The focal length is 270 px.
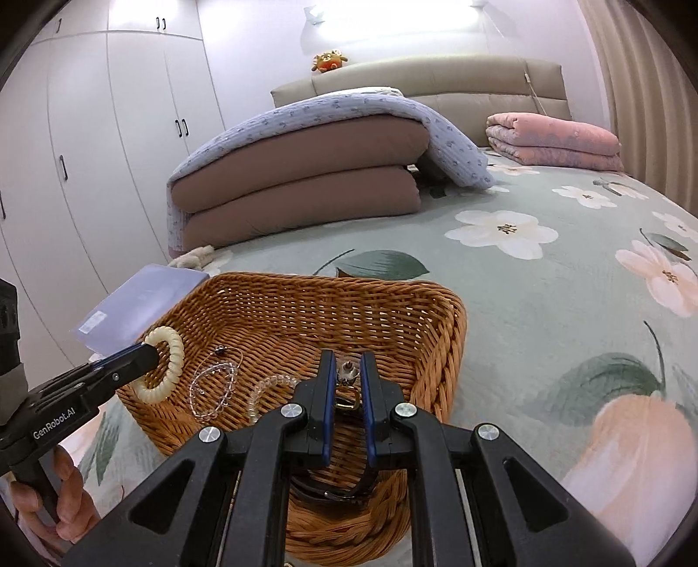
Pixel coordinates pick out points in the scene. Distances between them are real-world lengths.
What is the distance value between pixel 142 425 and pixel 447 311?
0.757 ft

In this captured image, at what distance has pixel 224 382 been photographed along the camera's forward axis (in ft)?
0.702

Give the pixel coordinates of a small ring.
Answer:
(347, 376)

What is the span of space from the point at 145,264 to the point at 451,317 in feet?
4.609

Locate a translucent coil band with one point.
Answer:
(264, 387)

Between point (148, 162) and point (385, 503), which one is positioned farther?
point (148, 162)

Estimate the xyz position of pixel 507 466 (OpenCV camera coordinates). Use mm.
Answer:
(45, 50, 53)

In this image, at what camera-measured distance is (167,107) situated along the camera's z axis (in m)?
1.061

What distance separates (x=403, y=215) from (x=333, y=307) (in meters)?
0.356

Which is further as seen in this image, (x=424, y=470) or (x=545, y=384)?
(x=545, y=384)

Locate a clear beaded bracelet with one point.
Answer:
(214, 387)

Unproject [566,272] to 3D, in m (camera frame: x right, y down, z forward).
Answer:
(0.272, -0.022, 0.252)

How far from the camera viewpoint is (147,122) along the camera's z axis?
94.9cm

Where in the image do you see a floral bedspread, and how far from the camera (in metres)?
[546,279], 0.254 metres

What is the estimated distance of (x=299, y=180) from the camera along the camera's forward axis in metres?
0.535

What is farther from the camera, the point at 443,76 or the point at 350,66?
the point at 350,66

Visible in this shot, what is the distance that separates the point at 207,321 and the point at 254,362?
0.102 metres

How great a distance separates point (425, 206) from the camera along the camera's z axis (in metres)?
0.543

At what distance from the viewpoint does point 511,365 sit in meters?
0.182

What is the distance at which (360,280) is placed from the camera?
0.729 feet

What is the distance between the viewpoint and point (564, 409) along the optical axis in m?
0.133
